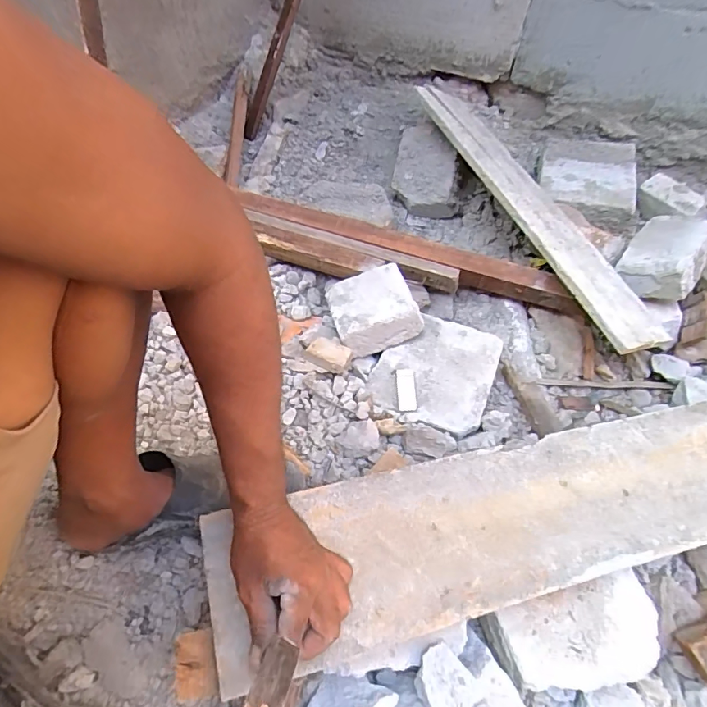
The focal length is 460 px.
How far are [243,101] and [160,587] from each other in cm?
110.2

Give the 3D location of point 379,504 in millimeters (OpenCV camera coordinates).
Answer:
(29, 172, 528)

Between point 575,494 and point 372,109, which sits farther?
point 372,109

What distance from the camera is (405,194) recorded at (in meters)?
1.024

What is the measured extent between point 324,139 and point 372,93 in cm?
17.8

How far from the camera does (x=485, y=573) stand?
503 millimetres

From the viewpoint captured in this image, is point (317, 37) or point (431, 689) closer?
point (431, 689)

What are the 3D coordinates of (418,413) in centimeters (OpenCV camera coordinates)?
(10.6, 9.8, 75.4)

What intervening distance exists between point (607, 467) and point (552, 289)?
359 mm

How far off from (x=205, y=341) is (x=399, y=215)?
2.566 feet

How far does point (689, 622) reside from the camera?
638 millimetres

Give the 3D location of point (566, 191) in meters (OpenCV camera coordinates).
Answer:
(0.465, -0.354, 1.011)

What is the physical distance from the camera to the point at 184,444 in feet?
2.222

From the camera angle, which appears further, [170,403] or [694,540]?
[170,403]

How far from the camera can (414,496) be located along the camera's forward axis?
0.538 metres

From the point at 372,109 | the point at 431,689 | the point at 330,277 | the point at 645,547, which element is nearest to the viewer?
the point at 431,689

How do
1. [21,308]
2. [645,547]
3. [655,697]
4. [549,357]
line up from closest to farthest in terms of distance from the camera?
[21,308] → [645,547] → [655,697] → [549,357]

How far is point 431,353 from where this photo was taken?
0.811 meters

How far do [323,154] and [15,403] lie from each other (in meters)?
0.996

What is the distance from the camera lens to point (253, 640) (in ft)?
1.381

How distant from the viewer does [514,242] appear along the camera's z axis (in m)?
1.002

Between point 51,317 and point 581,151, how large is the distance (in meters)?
1.123

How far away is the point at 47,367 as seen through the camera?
0.340 meters
